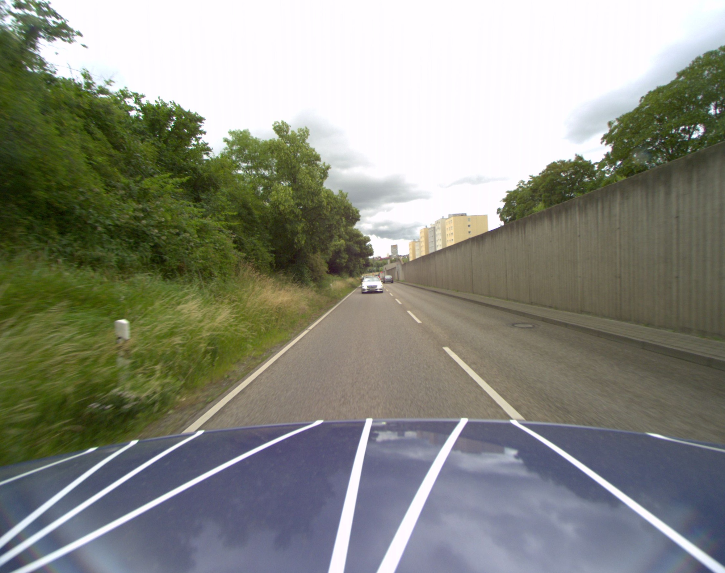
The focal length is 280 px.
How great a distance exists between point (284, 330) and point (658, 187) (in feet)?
30.9

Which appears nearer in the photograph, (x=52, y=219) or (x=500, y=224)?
(x=52, y=219)

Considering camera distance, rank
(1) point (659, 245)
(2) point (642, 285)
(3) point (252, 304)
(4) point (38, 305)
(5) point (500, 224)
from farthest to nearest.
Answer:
(5) point (500, 224) → (3) point (252, 304) → (2) point (642, 285) → (1) point (659, 245) → (4) point (38, 305)

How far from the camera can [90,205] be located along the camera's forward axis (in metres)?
5.77

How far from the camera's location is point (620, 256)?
20.9 ft

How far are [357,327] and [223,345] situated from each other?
4.47 meters

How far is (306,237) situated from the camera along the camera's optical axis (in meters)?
15.7

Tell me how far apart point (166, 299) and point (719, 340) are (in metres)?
10.3

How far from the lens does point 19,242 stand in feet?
16.4

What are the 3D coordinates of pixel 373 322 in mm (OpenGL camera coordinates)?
(407, -1262, -9820)

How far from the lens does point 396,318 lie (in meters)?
10.6

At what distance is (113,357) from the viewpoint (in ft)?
11.3

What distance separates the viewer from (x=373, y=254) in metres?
37.7

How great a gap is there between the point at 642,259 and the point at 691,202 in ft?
4.57

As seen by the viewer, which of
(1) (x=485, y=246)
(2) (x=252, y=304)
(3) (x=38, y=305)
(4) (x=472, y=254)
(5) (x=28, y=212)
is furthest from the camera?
(4) (x=472, y=254)

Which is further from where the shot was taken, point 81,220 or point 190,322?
point 81,220

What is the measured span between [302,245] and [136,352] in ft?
35.5

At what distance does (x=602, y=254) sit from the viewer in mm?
6875

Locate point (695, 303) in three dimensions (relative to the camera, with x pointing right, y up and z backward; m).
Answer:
(6.04, -0.31, -4.94)

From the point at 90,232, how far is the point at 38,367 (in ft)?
14.0

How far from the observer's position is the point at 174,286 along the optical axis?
20.4 feet

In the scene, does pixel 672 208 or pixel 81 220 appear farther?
pixel 81 220

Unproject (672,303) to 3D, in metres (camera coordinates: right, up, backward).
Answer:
(6.05, -0.33, -5.33)
